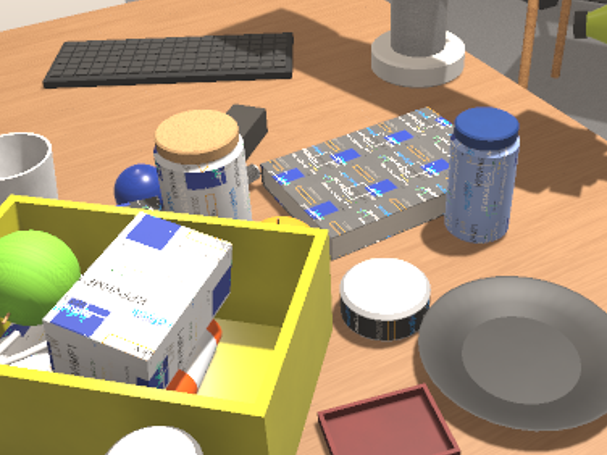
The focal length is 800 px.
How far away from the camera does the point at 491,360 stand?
2.315 feet

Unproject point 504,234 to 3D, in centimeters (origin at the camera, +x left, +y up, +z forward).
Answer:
(-21.3, -0.8, 83.8)

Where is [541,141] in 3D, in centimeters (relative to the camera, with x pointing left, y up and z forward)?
(-29.7, 10.7, 98.6)

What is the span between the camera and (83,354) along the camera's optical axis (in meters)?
0.590

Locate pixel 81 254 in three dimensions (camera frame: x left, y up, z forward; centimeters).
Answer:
(20.8, -2.5, 75.6)

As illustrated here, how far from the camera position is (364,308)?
72.1cm

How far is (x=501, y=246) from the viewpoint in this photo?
32.80 inches

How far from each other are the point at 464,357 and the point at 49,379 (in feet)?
1.158

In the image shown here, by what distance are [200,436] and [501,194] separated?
15.77 inches

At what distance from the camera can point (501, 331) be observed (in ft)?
2.403

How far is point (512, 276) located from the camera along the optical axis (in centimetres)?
76.6

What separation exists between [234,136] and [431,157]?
26.6 centimetres

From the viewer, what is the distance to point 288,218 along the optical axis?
2.530 ft

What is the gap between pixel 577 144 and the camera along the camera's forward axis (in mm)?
976

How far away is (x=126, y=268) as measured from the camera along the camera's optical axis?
2.056 ft

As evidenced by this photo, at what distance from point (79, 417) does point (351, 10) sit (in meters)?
0.929
